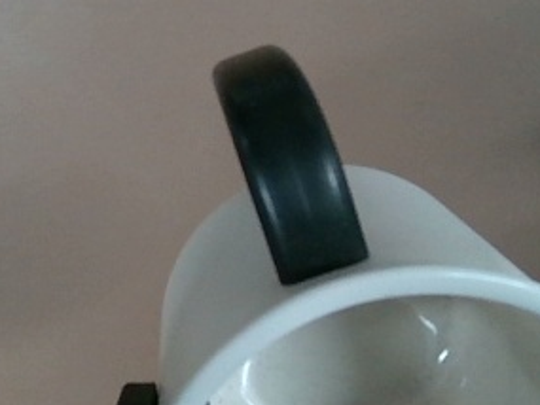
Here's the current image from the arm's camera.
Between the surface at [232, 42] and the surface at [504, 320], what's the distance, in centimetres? 28.6
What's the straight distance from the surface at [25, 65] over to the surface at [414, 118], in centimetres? 23.8
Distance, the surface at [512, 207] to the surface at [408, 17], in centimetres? 14.1
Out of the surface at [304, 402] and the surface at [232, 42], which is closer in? surface at [304, 402]
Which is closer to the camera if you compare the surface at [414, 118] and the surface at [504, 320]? surface at [504, 320]
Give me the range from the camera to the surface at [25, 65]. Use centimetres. 42.3
